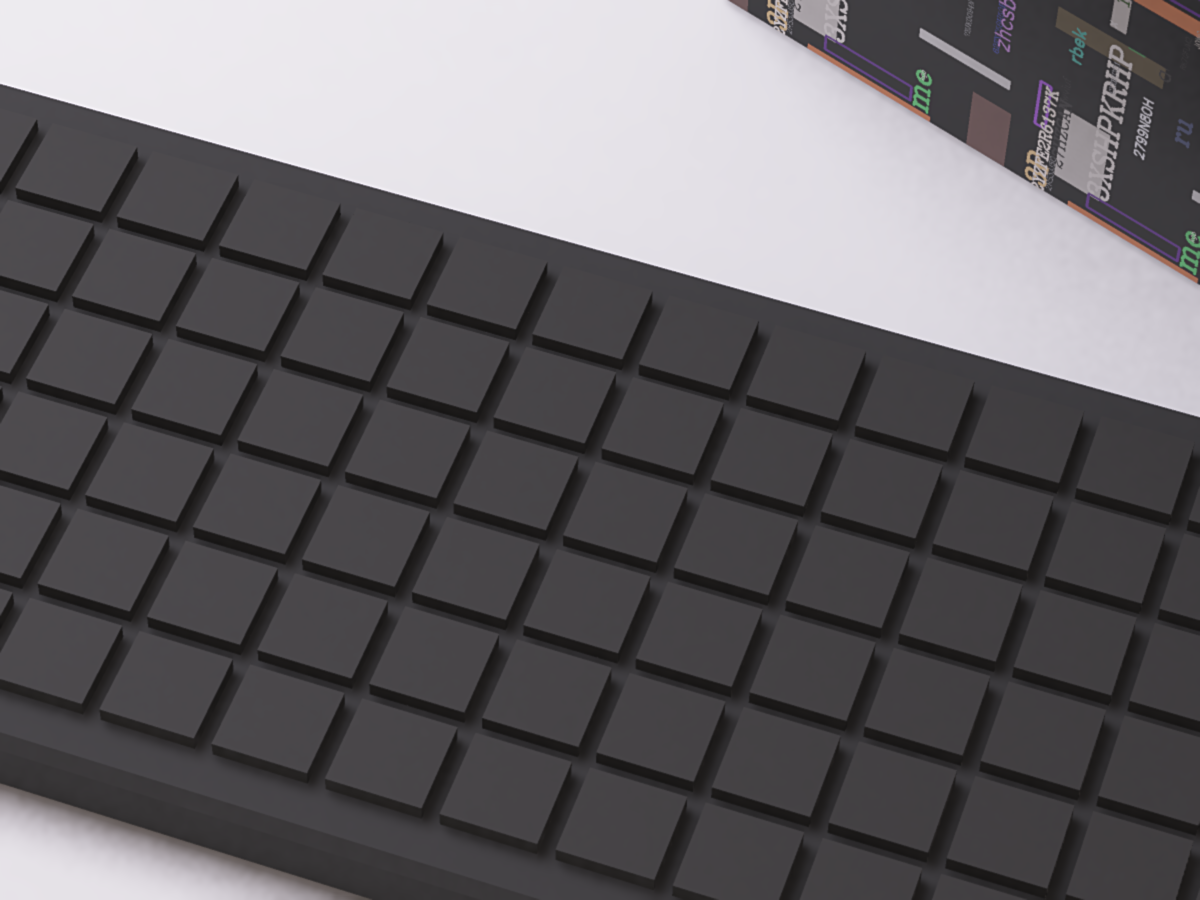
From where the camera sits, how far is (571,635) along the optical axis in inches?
26.00

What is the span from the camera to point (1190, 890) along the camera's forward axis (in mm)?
637

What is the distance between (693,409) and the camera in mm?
689

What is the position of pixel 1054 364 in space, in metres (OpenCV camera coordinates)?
(0.079, -0.015, 0.718)

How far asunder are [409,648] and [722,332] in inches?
3.27

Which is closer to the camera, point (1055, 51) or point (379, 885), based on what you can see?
point (379, 885)

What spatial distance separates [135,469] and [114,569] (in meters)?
0.020

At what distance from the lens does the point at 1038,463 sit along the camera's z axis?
0.683 meters

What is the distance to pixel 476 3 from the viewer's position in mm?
768

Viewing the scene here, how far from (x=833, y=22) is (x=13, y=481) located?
17.7cm

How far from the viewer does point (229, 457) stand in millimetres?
681

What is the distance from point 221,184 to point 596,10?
9.0 cm

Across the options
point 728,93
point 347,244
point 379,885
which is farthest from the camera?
point 728,93

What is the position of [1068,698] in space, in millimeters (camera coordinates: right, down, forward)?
(74, 40, 658)

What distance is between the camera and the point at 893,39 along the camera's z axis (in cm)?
74.3

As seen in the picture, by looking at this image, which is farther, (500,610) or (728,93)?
(728,93)

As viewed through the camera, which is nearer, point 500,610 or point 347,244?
point 500,610

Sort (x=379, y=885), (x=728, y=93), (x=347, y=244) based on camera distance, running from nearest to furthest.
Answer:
(x=379, y=885) → (x=347, y=244) → (x=728, y=93)

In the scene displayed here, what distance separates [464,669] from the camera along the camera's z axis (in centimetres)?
65.6

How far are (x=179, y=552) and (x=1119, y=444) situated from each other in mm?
156

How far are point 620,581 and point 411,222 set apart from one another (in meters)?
0.086

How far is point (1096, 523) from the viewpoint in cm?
67.6

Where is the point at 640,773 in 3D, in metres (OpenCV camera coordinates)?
(0.006, 0.051, 0.647)
